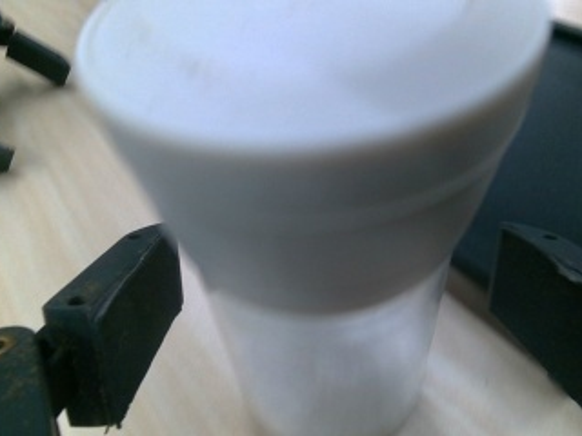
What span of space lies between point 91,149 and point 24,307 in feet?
0.335

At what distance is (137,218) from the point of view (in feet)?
0.654

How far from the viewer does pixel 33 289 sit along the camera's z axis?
7.07 inches

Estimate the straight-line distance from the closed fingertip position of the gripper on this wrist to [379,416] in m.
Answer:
0.068

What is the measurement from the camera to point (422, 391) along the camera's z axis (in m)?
0.145

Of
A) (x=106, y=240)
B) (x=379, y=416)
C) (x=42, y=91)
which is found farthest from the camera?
(x=42, y=91)

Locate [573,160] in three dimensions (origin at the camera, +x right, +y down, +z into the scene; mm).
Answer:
(137, -28, 187)

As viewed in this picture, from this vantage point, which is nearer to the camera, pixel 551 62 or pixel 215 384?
pixel 215 384

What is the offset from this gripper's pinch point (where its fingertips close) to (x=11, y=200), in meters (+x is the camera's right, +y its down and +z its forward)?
(-0.163, -0.018, 0.104)

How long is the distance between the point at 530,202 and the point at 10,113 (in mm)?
321

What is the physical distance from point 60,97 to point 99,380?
272 millimetres

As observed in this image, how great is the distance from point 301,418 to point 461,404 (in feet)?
0.194

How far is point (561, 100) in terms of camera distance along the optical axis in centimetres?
21.1

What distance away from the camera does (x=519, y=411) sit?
0.458 feet

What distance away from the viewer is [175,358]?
0.155m

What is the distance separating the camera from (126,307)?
0.239 feet

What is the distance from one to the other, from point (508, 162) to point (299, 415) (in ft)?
0.492

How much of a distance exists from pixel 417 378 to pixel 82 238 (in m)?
0.165

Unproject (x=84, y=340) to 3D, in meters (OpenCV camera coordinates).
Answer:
(-0.034, 0.020, 0.064)

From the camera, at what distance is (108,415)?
67 mm

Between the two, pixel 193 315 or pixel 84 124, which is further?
pixel 84 124

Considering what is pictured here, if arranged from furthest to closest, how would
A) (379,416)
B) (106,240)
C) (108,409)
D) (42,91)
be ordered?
(42,91), (106,240), (379,416), (108,409)

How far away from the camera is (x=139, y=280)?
7.8 cm

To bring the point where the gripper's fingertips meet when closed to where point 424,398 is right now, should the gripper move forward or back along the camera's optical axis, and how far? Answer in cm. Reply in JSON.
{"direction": "forward", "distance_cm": 3.1}

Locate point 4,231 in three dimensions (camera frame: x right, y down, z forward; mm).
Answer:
(-146, 7, 202)

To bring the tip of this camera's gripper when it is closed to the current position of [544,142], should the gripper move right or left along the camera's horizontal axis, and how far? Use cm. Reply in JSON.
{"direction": "right", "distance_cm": 11.6}

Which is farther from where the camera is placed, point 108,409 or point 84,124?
point 84,124
